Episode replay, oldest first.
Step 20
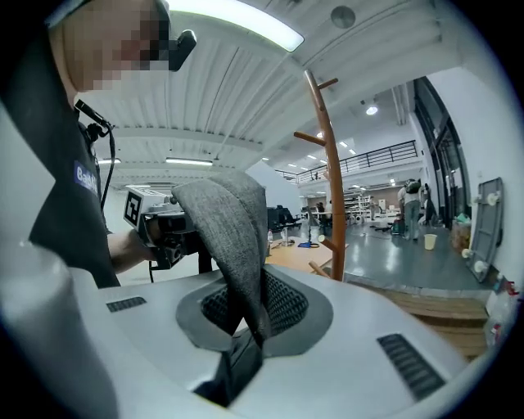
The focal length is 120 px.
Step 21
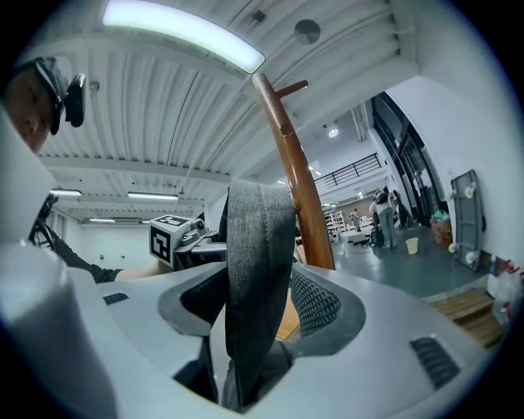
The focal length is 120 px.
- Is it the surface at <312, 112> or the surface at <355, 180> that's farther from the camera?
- I'd go with the surface at <355, 180>.
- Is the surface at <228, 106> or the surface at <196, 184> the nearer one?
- The surface at <228, 106> is closest.
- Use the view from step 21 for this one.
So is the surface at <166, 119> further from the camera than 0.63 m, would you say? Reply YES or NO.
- YES
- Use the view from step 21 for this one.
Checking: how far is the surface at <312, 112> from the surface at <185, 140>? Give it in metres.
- roughly 1.9 m
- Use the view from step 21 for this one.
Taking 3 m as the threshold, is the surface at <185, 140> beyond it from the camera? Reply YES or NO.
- NO
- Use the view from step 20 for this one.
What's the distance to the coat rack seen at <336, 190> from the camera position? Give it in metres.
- I'd say 0.3 m.
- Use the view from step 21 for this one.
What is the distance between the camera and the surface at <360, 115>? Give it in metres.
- 3.3 m from the camera.
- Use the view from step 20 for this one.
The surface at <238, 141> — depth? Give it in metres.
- Looks like 2.7 m.
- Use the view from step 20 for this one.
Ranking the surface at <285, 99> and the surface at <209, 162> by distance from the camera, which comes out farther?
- The surface at <209, 162> is farther.
